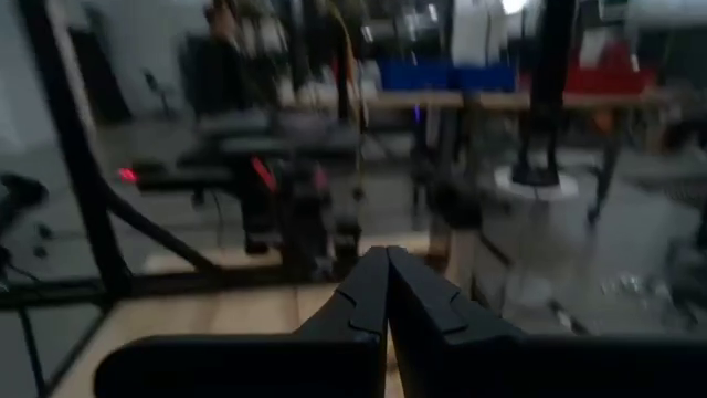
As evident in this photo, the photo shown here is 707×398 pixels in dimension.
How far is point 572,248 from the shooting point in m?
2.45

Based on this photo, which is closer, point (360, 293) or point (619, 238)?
point (360, 293)

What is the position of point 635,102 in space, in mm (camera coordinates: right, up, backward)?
(1993, 703, -2544)

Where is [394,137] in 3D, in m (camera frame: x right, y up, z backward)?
(0.332, 0.557, -3.197)

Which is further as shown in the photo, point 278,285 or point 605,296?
point 605,296

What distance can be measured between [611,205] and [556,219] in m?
0.68

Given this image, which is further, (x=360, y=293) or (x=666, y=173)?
(x=666, y=173)

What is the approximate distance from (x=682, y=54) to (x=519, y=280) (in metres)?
3.92

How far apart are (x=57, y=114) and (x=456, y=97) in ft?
7.64

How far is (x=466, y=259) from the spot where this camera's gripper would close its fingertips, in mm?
613

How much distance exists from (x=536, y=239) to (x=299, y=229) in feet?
7.99

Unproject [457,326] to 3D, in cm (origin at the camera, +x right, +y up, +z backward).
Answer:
(1.7, -2.1, -6.1)

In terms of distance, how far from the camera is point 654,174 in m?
3.76

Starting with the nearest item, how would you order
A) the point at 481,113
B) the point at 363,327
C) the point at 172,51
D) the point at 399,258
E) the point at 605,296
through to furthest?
the point at 363,327 < the point at 399,258 < the point at 605,296 < the point at 481,113 < the point at 172,51

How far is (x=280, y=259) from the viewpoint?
0.82 m

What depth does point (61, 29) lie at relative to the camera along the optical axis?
1.809ft

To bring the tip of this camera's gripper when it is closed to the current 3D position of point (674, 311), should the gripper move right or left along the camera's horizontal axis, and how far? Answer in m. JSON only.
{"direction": "right", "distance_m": 1.632}

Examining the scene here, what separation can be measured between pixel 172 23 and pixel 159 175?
3178mm

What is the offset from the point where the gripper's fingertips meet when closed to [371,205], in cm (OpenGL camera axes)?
(11.1, -2.2, -299.2)

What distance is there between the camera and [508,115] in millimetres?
2621

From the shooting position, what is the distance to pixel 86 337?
633mm

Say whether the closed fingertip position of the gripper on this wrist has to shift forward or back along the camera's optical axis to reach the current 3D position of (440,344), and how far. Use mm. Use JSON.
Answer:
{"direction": "back", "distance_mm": 46}

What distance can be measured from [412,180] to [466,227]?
9.557 ft

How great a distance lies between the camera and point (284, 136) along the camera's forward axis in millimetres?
1164

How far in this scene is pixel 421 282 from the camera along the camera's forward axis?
0.08m

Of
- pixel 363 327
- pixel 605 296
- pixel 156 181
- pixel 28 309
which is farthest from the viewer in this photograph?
pixel 605 296

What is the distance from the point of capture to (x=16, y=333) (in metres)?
0.63
